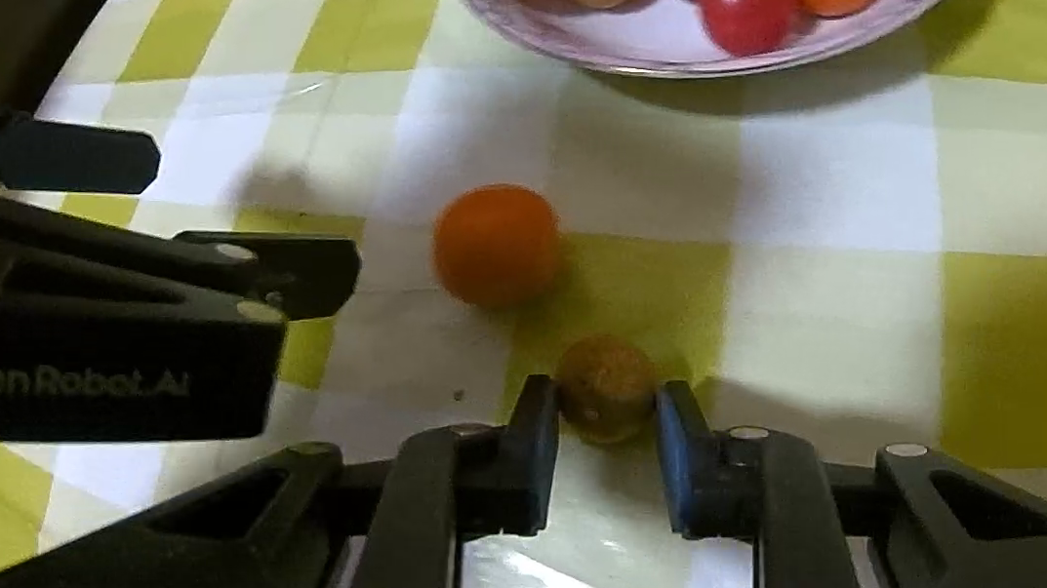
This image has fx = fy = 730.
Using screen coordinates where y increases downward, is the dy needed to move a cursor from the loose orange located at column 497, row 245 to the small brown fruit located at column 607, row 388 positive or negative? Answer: positive
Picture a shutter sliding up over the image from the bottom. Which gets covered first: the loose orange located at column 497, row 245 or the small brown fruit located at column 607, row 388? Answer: the small brown fruit
